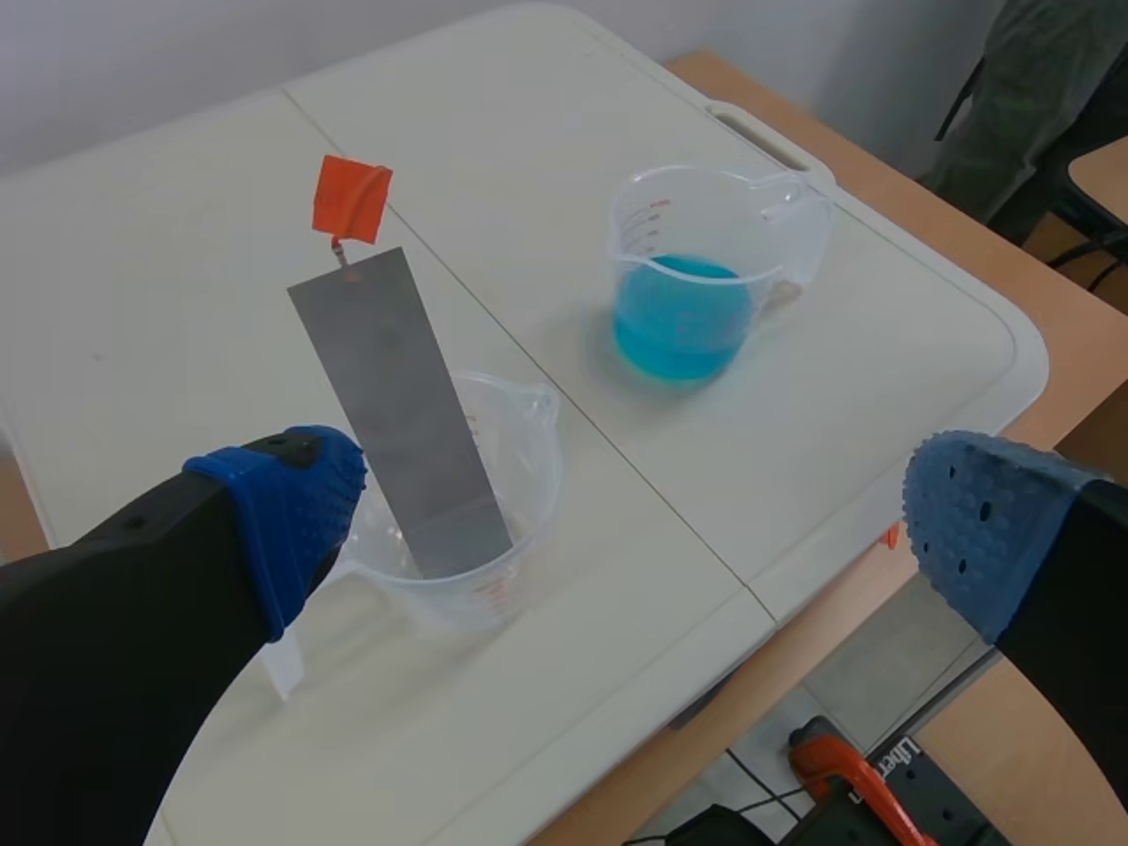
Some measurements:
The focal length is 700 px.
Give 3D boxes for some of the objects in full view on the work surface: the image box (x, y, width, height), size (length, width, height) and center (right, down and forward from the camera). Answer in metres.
clear plastic measuring cup: [340, 374, 222, 257], [0.097, 0.071, 0.085], [-0.043, 0.039, 0.295] m
clear plastic measuring cup: [608, 166, 224, 213], [0.134, 0.088, 0.083], [0.091, -0.080, 0.381] m

